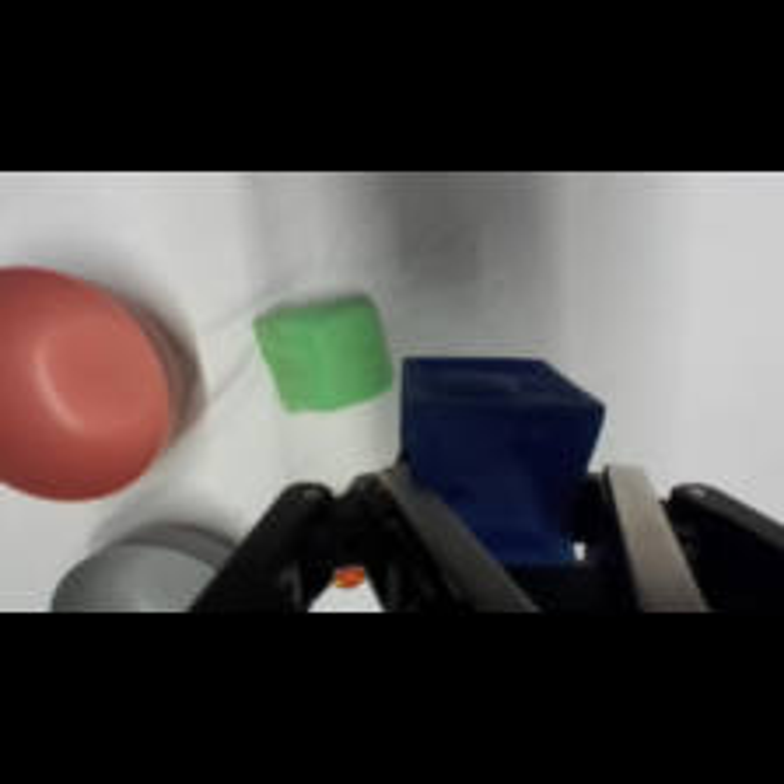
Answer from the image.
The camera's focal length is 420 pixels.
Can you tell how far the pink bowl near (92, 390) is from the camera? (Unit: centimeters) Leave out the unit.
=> 35.6
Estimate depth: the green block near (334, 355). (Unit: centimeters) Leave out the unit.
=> 30.8
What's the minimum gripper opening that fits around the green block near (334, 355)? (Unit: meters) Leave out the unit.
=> 0.091
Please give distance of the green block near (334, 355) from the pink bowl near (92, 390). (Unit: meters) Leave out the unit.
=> 0.216
